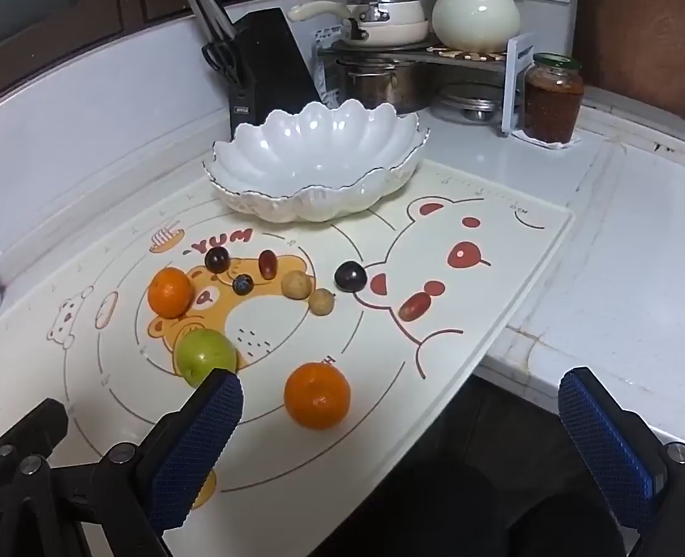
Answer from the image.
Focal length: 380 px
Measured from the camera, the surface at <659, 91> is 43 cm away.
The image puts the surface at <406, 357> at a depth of 29 cm.
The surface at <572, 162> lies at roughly 50 cm from the camera.
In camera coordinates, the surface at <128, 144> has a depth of 55 cm.
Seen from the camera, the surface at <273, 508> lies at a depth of 22 cm.
